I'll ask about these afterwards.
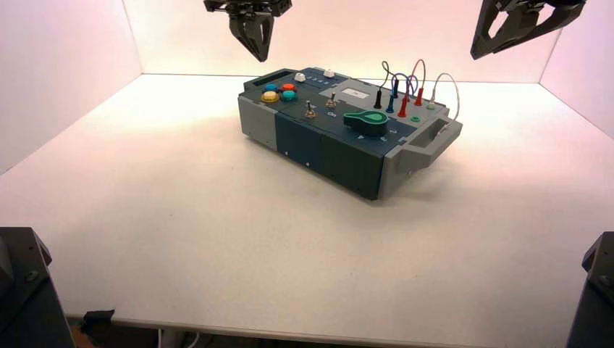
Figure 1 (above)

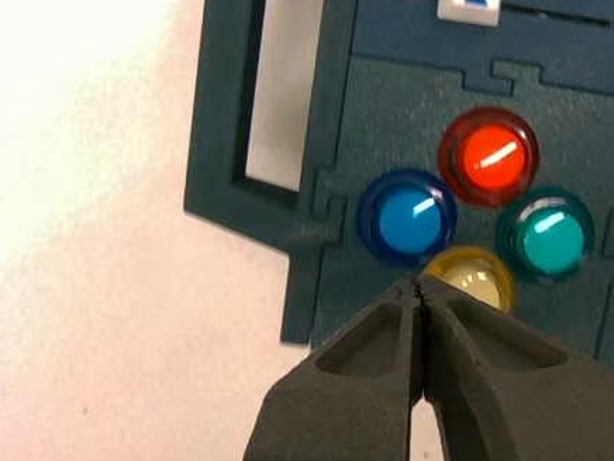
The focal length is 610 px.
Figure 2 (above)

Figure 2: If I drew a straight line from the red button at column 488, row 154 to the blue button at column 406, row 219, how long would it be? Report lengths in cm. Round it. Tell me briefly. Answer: roughly 3 centimetres
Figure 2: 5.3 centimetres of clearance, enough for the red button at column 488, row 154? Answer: yes
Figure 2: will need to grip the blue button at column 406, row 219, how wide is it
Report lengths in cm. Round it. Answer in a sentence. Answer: I'd say 3 centimetres.
